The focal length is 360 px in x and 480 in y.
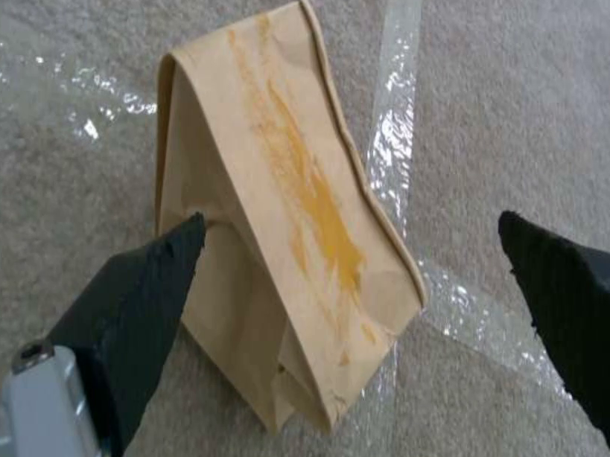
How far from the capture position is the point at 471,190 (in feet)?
0.97

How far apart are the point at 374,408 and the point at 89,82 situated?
210 mm

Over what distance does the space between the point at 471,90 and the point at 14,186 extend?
0.35 m

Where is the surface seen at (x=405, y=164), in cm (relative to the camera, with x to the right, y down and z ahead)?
(7.8, -3.7, 27.5)

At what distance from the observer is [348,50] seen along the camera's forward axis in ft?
0.94

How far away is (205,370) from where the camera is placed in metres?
0.18

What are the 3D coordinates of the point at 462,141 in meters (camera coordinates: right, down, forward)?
(0.139, -0.057, 0.311)

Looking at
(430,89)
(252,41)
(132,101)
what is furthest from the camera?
(430,89)

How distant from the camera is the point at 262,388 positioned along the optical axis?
17.2cm

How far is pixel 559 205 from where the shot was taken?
1.140ft

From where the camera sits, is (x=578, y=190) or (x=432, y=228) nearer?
(x=432, y=228)

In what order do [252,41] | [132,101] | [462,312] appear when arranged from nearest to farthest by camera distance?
[252,41]
[132,101]
[462,312]

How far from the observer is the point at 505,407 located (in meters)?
0.25

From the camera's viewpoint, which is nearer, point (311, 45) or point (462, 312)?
point (311, 45)

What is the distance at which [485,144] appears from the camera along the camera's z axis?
324mm

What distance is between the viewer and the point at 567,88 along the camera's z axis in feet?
1.41

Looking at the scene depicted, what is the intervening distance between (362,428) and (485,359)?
10.8cm

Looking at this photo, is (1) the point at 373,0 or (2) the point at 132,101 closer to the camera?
(2) the point at 132,101

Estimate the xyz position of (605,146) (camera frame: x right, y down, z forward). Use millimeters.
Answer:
(375, -77, 429)

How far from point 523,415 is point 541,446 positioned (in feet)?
0.07

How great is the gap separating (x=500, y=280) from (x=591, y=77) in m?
0.35

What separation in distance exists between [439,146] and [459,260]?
0.07m

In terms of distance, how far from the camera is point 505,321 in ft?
0.88
